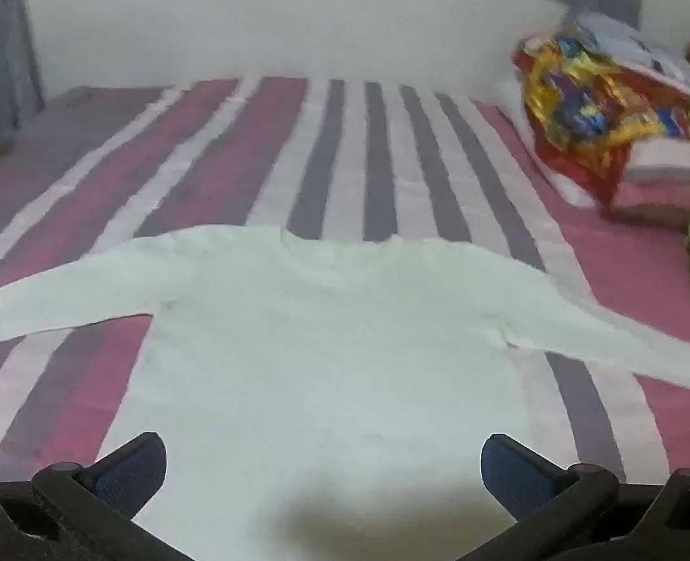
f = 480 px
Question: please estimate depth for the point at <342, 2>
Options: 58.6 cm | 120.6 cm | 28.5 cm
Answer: 120.6 cm

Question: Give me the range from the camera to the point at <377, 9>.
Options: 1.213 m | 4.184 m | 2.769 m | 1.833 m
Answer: 1.213 m

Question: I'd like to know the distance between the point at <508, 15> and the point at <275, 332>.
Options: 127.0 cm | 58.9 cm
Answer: 127.0 cm

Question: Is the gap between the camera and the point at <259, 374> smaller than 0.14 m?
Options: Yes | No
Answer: No

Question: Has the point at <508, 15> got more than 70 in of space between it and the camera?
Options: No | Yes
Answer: No

